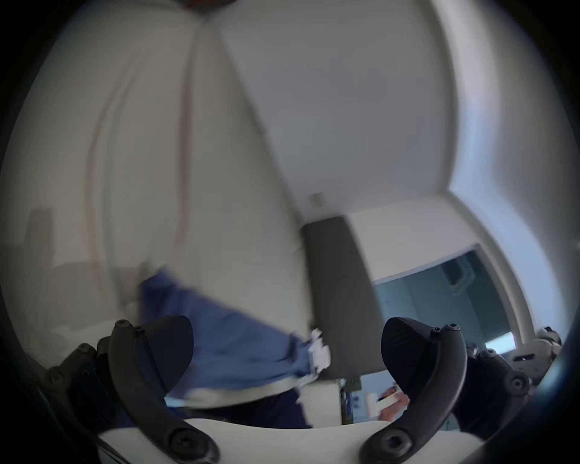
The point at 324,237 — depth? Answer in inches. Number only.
64.1
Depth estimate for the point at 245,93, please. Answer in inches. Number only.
29.2
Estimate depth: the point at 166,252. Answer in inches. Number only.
7.7
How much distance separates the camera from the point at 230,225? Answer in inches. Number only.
15.3
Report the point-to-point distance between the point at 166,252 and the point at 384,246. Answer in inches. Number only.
63.9
